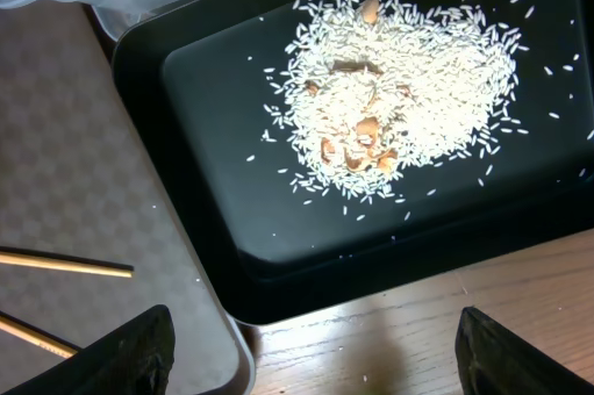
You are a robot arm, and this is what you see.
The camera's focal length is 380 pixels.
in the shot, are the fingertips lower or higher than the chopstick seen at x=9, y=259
In the shot, the fingertips appear lower than the chopstick seen at x=9, y=259.
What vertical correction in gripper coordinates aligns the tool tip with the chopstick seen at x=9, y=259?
Shift 82 millimetres down.
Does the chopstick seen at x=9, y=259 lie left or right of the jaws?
My answer: left.
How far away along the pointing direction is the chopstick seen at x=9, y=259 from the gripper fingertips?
160 millimetres along the approach axis.
